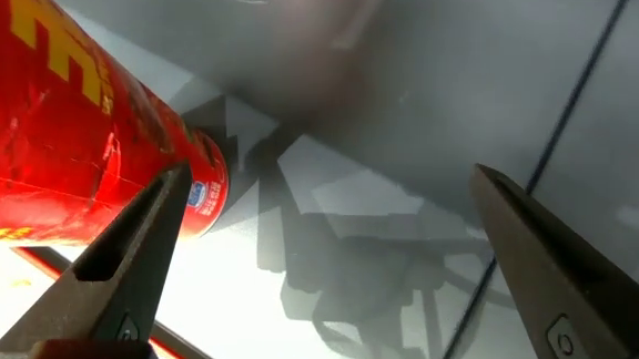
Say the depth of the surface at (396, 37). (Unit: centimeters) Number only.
22.4
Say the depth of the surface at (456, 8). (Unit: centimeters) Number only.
22.8
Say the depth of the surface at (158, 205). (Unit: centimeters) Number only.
9.3
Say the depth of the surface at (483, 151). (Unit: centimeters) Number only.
20.6
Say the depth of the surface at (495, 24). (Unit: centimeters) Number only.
22.4
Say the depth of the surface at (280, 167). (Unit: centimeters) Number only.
20.7
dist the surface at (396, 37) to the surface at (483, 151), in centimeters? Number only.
8.5
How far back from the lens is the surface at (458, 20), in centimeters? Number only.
22.5
